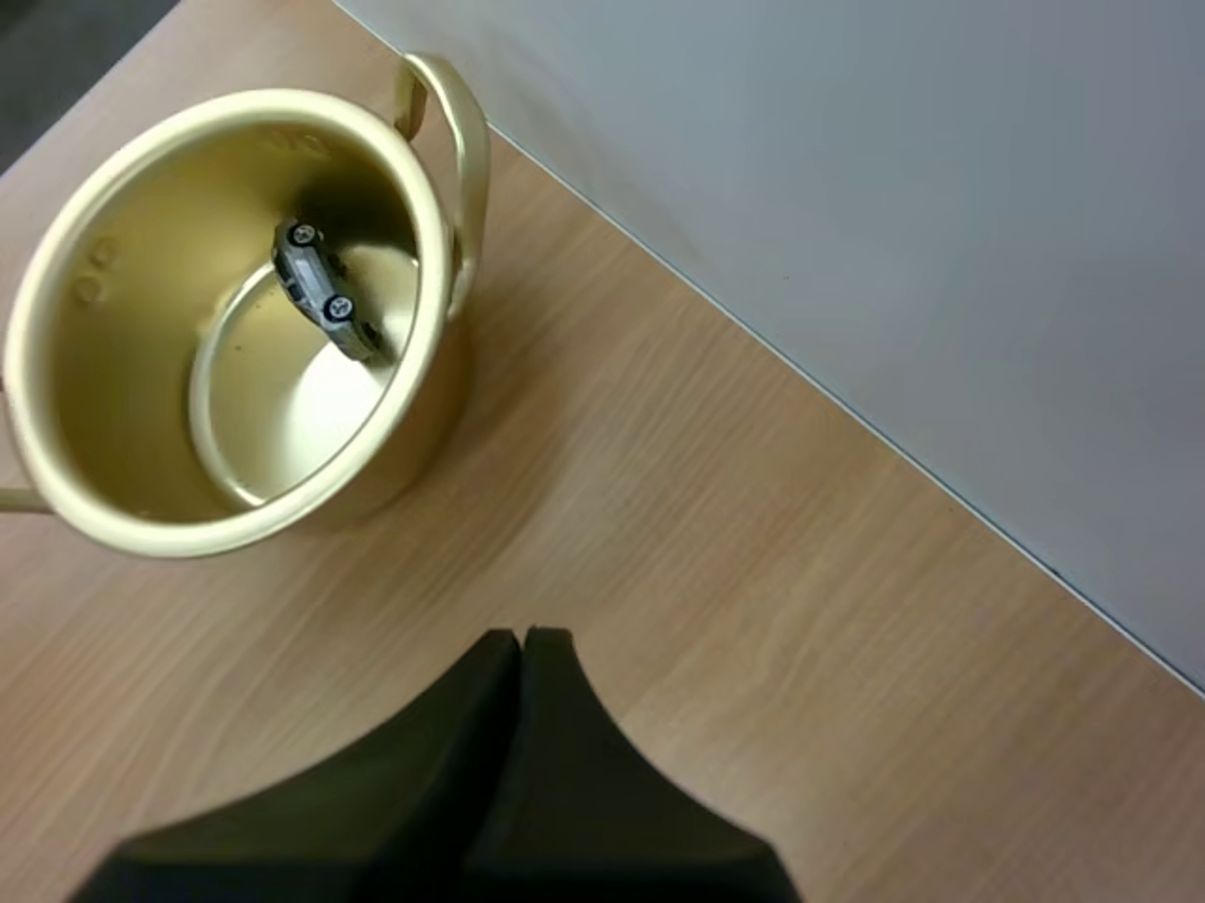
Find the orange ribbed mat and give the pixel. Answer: orange ribbed mat not found
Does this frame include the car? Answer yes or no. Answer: yes
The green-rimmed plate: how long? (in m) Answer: not in the image
